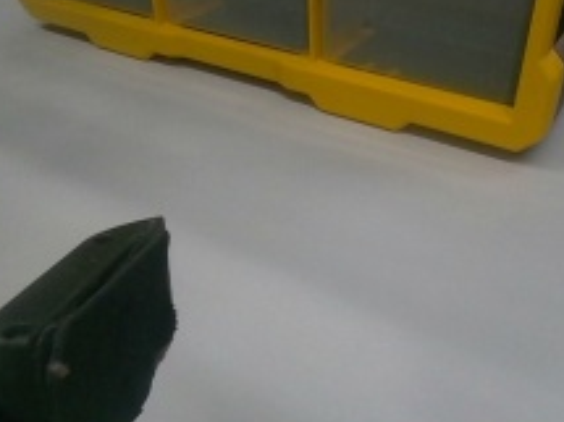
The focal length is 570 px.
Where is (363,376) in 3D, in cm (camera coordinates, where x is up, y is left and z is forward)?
(-5.5, -2.7, 18.7)

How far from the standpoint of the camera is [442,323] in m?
0.202

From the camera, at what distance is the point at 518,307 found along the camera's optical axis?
205mm

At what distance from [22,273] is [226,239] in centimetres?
8.1

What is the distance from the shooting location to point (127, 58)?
40.8 cm

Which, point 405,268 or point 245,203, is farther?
point 245,203

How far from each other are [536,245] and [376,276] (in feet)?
0.235

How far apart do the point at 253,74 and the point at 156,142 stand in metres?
0.079

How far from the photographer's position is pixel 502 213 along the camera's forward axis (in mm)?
249

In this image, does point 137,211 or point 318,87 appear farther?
point 318,87

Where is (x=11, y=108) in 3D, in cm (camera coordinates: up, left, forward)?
(6.0, 15.7, 35.5)

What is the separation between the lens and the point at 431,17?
27.6 cm

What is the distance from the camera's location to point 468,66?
10.92 inches

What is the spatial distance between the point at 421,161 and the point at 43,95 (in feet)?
0.771

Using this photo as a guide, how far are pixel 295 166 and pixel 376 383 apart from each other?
0.440ft

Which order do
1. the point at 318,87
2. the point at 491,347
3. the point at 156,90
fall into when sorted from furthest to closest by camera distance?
the point at 156,90 > the point at 318,87 > the point at 491,347

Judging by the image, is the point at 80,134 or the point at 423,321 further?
the point at 80,134

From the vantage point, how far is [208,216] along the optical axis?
0.857ft

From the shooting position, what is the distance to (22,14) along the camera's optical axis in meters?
0.490

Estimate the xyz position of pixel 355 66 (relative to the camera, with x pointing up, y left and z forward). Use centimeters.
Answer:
(8.1, -4.2, 31.8)

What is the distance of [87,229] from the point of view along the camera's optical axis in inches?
10.22

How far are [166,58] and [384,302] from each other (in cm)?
26.5

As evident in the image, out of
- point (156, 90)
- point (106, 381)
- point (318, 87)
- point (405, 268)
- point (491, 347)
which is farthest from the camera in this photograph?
point (156, 90)
